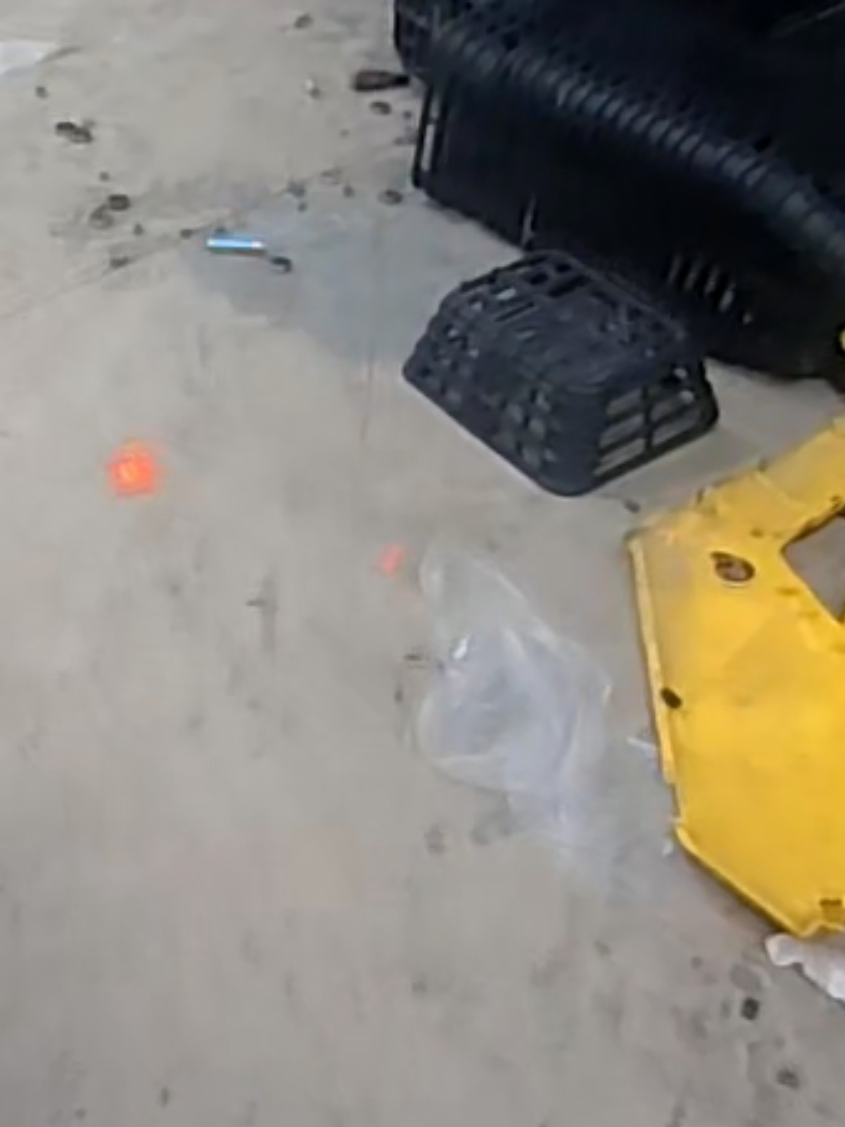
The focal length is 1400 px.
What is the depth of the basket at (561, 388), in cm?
164.1
